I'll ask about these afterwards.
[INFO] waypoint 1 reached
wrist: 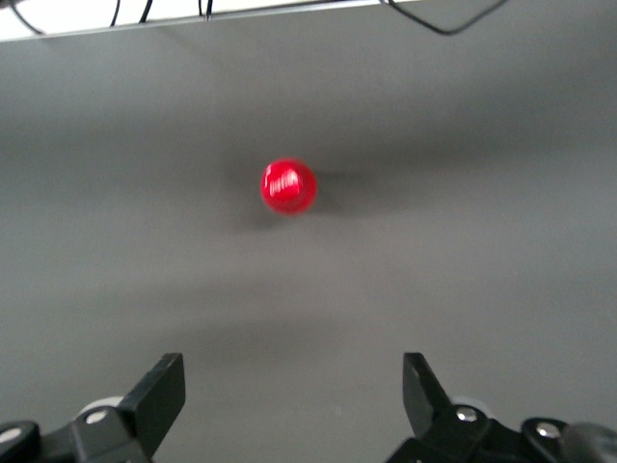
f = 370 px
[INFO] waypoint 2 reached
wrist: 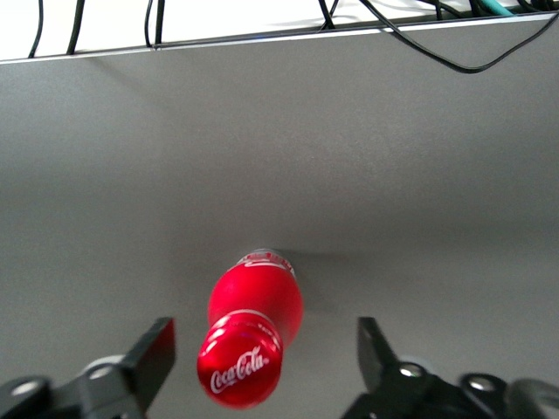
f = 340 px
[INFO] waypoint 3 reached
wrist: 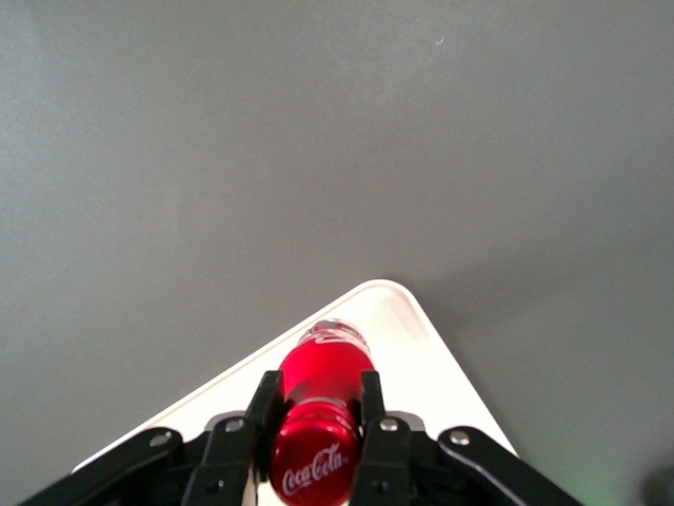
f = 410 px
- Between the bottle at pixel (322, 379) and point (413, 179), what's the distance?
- 236 millimetres
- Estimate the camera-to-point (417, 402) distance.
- 349 millimetres
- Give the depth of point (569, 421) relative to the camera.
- 357 millimetres
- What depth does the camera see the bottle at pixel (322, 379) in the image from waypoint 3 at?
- 135 millimetres
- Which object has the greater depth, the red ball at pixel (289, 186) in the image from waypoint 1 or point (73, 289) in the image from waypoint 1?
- Point (73, 289) in the image from waypoint 1
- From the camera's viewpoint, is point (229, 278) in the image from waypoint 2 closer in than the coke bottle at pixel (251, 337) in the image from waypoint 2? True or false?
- False
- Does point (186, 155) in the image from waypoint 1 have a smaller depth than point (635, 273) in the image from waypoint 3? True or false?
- False
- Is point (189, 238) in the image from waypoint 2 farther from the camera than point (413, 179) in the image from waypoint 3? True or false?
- False
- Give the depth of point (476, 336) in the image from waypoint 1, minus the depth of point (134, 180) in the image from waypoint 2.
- 178 millimetres
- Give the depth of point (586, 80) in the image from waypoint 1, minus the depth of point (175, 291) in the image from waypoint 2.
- 162 millimetres
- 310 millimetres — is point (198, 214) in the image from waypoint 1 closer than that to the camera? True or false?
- False
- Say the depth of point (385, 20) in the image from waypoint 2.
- 282 millimetres
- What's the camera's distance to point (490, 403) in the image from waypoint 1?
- 469 millimetres
